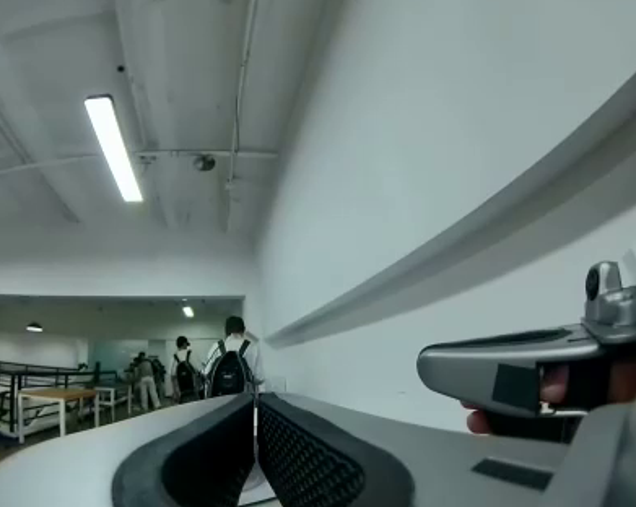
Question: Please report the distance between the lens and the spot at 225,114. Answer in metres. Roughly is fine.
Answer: Around 2.00 metres.

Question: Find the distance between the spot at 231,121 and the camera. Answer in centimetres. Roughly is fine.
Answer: Around 208 centimetres.

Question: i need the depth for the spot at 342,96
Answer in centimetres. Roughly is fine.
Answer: Around 124 centimetres.

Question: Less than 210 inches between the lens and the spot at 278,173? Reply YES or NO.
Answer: YES.

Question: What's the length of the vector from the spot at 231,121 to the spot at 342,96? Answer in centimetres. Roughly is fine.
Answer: Around 131 centimetres.

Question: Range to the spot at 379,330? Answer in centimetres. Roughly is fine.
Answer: Around 122 centimetres.

